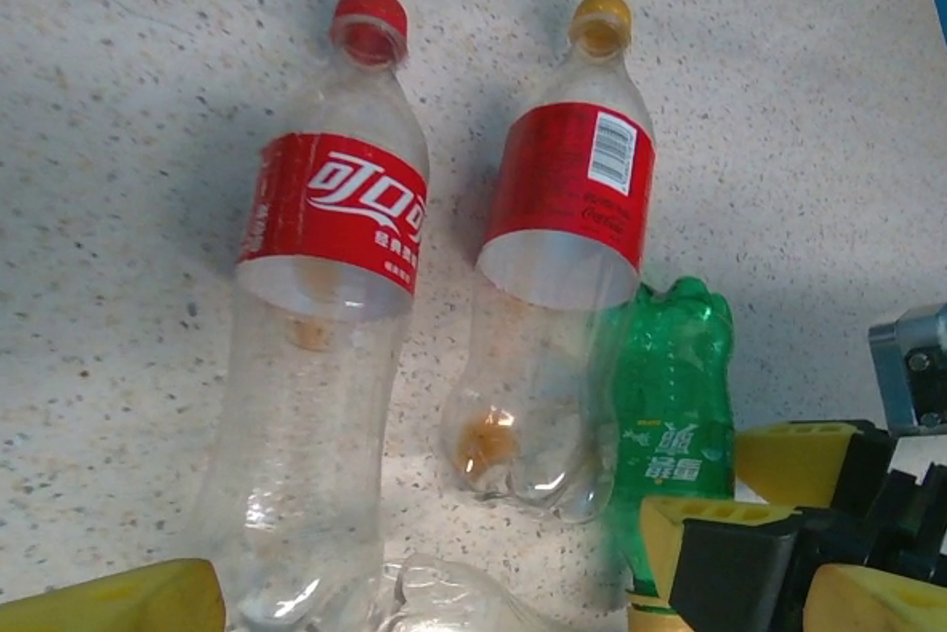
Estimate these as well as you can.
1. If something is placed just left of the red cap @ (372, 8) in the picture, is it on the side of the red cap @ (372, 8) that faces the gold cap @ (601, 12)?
No
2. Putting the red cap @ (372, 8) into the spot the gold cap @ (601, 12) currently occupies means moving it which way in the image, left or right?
Right
